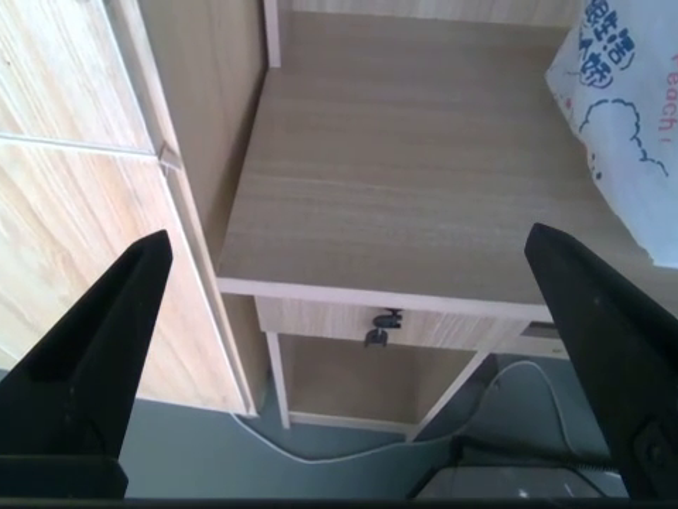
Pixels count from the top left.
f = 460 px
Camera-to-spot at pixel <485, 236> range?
approximately 48.2 cm

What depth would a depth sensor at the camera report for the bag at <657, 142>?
approximately 43.9 cm

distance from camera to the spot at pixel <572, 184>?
approximately 53.6 cm

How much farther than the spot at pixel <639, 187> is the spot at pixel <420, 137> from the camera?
approximately 11.3 cm

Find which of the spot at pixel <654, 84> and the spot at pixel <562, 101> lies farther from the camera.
the spot at pixel <562, 101>

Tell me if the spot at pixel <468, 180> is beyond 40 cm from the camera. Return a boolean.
true

